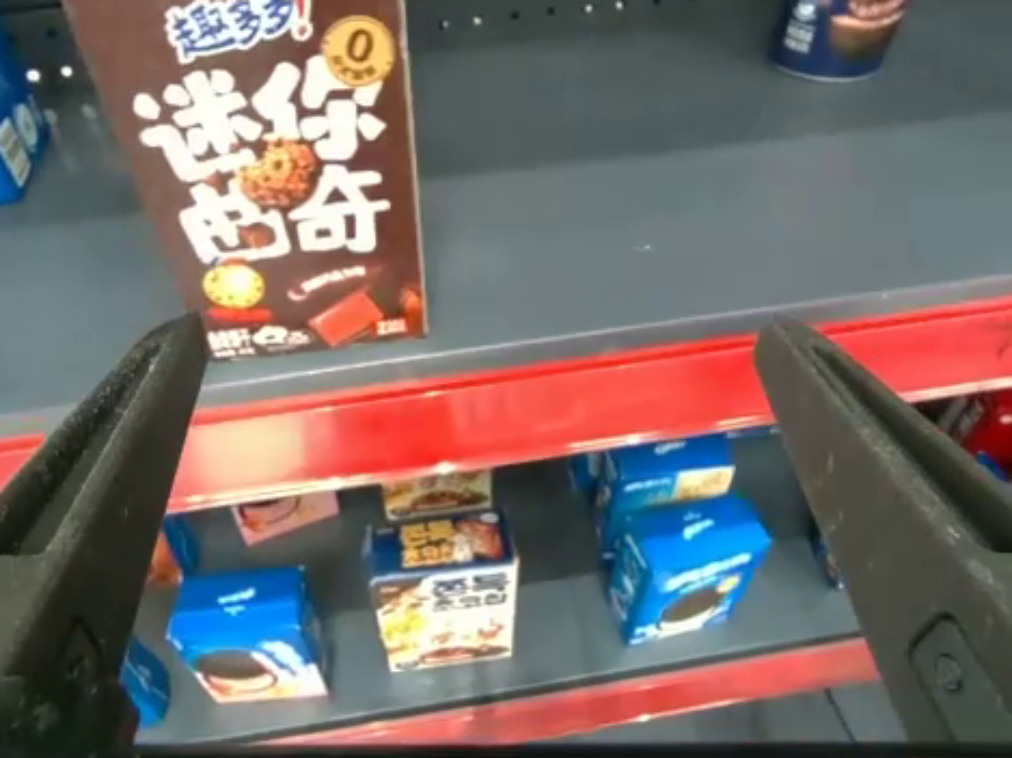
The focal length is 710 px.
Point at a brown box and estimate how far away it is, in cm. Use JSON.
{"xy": [249, 74], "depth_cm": 20.9}
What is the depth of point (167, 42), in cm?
20.0
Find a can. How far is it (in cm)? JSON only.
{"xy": [840, 22], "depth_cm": 38.6}
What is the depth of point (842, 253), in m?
0.306
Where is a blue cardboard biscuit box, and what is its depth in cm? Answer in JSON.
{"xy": [691, 551], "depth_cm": 51.2}
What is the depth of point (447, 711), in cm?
54.6
